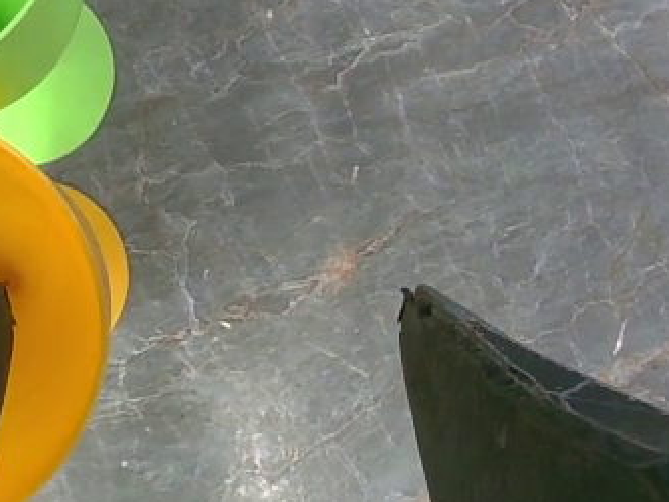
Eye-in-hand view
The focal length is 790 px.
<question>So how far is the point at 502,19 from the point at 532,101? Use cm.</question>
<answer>about 3.6 cm</answer>
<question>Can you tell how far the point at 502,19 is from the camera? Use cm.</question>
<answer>about 33.2 cm</answer>
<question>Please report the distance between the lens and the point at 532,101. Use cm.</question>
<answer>about 33.5 cm</answer>
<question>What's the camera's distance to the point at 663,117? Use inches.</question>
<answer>about 13.6 in</answer>
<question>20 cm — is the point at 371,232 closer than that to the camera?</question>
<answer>no</answer>
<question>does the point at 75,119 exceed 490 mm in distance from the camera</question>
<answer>no</answer>
